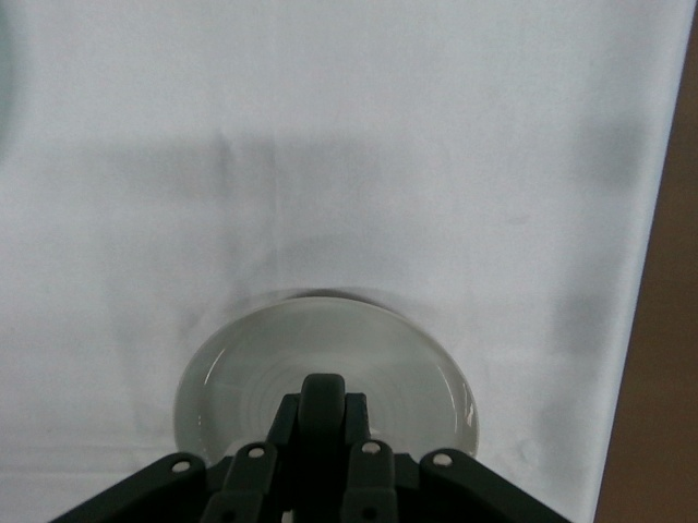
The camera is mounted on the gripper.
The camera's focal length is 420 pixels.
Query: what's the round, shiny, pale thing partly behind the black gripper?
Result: it looks like a plate or shallow dish.
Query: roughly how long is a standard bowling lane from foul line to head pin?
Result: about 18 metres, or 60 feet
Query: Pixel (x=223, y=23) is how far from the camera?
Result: 0.208 m
Query: camera-to-gray plate located at (x=241, y=369) minus camera-to-pixel (x=462, y=99)?
Result: 0.041 m
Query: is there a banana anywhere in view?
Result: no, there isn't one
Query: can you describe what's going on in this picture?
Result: a black gripper reaches in from the bottom, over a pale round dish on a white cloth. the cloth has soft shadows and creases, and a brown surface shows along the right side.
Query: Report the depth value at pixel (x=508, y=47).
Result: 0.205 m
